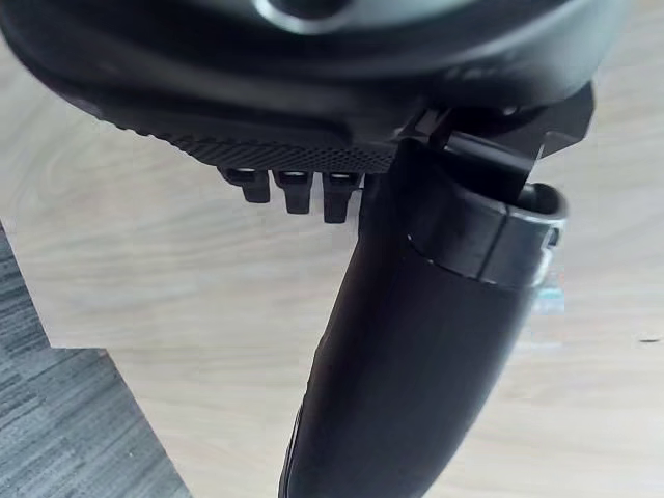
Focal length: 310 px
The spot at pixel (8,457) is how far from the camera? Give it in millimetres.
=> About 461 mm.
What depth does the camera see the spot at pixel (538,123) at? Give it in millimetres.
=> About 55 mm.
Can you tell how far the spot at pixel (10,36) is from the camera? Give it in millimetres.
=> About 41 mm.
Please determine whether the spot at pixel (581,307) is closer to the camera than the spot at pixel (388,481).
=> No.
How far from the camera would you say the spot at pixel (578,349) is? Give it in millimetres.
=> About 215 mm.
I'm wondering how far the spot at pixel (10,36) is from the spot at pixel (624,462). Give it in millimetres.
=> About 371 mm.
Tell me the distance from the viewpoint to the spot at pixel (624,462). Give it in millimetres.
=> About 231 mm.
